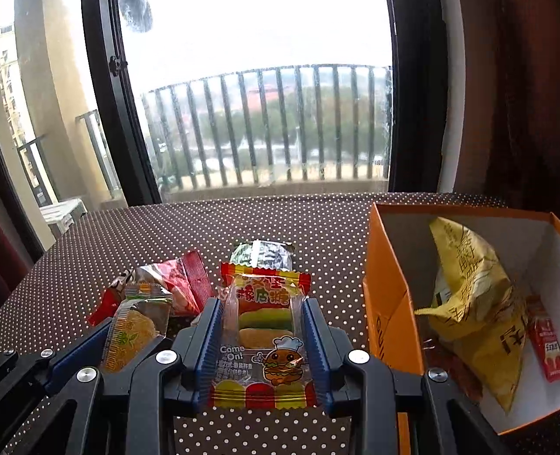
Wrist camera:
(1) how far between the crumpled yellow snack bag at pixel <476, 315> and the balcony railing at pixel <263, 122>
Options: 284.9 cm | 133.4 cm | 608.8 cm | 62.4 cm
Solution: 62.4 cm
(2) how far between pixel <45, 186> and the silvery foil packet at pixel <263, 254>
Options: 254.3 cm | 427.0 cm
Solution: 254.3 cm
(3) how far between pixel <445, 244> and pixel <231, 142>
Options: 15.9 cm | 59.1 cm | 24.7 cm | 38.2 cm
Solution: 59.1 cm
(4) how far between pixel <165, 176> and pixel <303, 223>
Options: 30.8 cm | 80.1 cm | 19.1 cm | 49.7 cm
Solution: 49.7 cm
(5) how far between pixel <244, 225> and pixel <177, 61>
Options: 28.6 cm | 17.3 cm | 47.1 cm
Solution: 47.1 cm
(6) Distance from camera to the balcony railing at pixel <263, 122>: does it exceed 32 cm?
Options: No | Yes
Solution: Yes
